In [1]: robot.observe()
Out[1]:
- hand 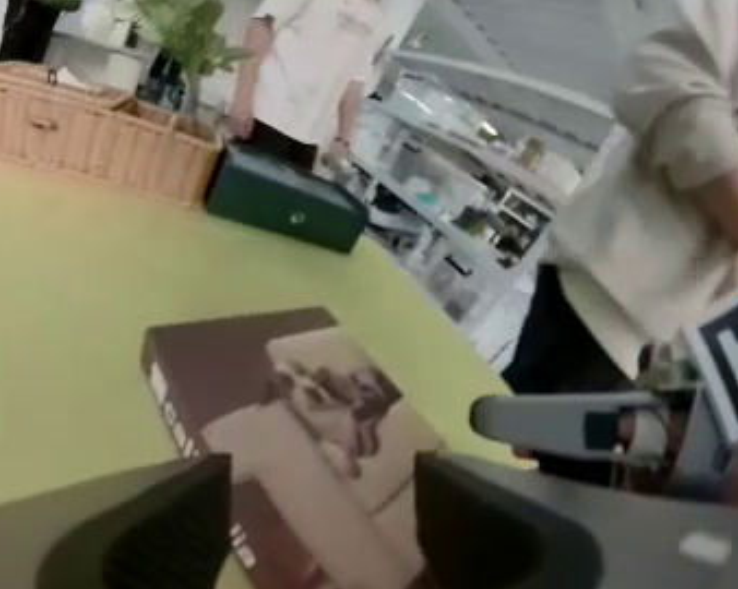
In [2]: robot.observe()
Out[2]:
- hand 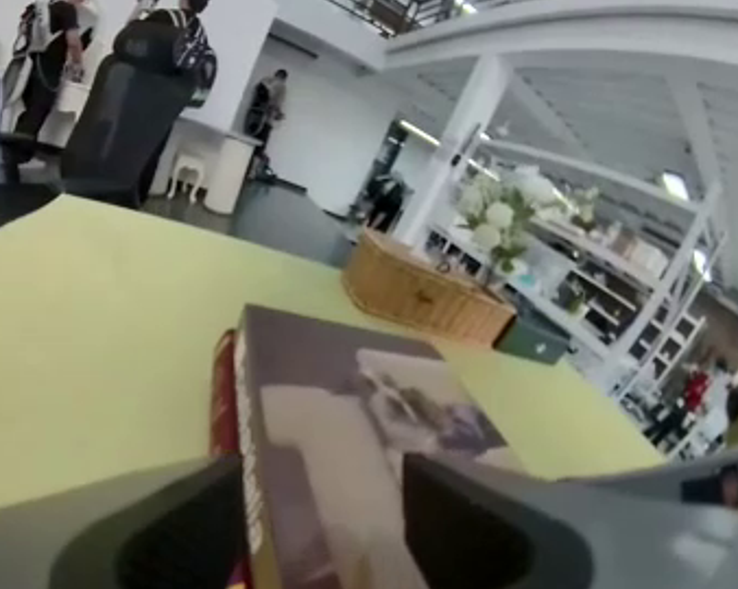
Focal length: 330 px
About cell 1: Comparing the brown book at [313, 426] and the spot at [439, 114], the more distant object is the spot at [439, 114].
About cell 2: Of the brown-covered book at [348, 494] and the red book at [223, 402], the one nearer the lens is the brown-covered book.
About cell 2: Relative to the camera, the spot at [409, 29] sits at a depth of 431.9 cm.
